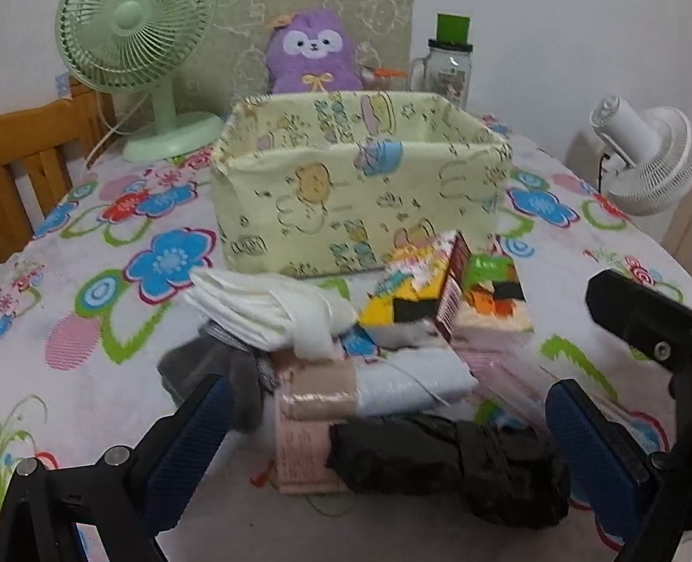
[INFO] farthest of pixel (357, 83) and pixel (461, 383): pixel (357, 83)
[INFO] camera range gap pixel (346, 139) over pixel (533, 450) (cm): 20.9
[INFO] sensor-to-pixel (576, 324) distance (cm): 22.9
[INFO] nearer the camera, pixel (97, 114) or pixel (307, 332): pixel (307, 332)
